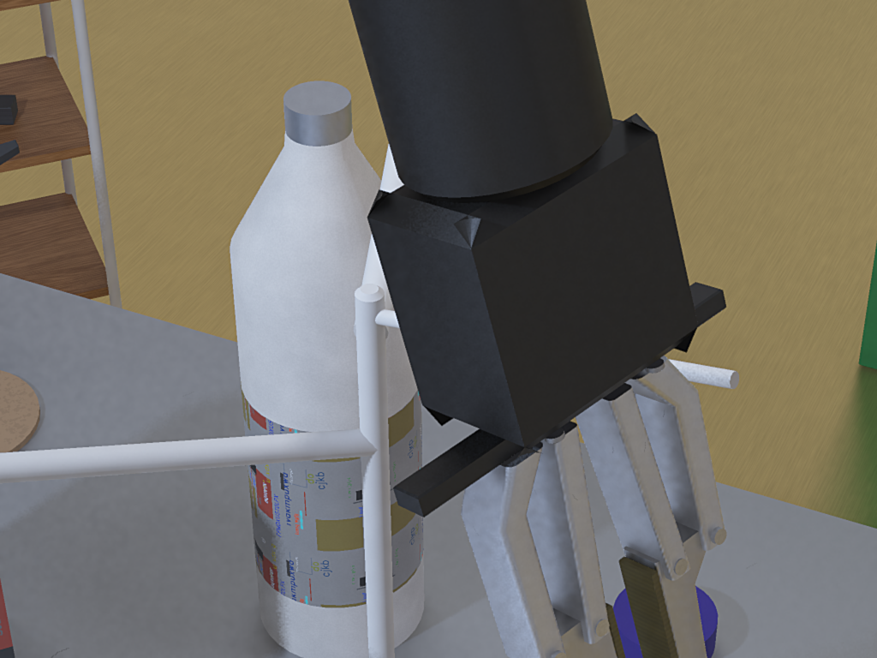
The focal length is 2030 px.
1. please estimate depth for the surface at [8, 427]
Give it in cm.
119.7 centimetres
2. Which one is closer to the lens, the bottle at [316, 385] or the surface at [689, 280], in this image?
the bottle at [316, 385]
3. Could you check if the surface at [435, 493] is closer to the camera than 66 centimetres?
yes
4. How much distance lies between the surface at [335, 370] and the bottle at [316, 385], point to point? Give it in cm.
1.3 centimetres
